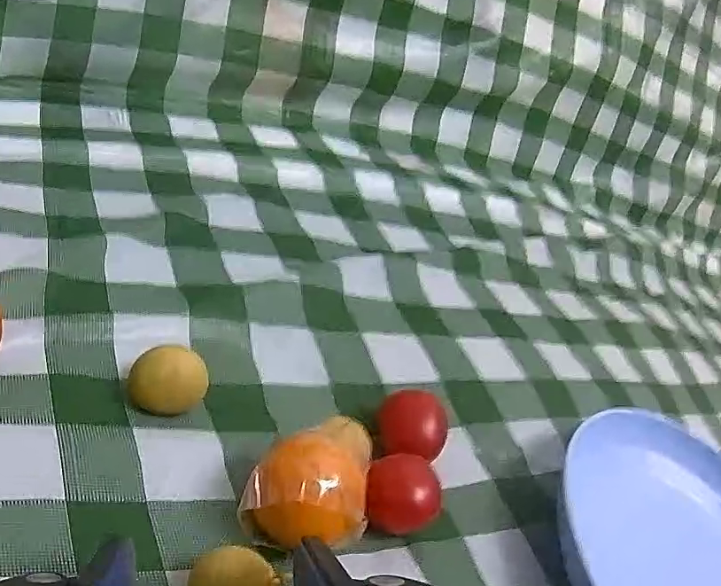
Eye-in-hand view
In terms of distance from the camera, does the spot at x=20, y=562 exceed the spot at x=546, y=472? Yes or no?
no
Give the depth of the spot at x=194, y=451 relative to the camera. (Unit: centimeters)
about 22.8 cm
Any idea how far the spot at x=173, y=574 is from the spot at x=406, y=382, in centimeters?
about 16.1 cm
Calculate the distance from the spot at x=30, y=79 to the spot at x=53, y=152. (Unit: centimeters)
about 8.5 cm
